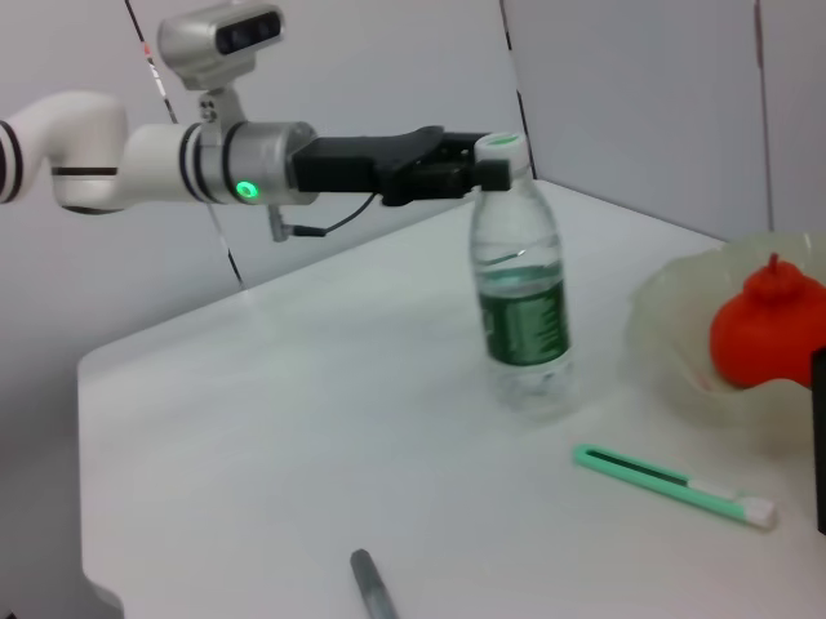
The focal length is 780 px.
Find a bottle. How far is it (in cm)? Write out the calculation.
Location: (514, 232)
Edge pixels: (475, 279), (563, 271)
Apparent size = sqrt((563 - 475)**2 + (279 - 271)**2) = 88 px
Physical size ~ 5.7 cm
Depth = focal length * physical size / apparent size = 780 * 5.7 / 88 = 50.5 cm
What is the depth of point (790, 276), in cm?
50.8
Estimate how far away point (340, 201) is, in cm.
93.5
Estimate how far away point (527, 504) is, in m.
0.48
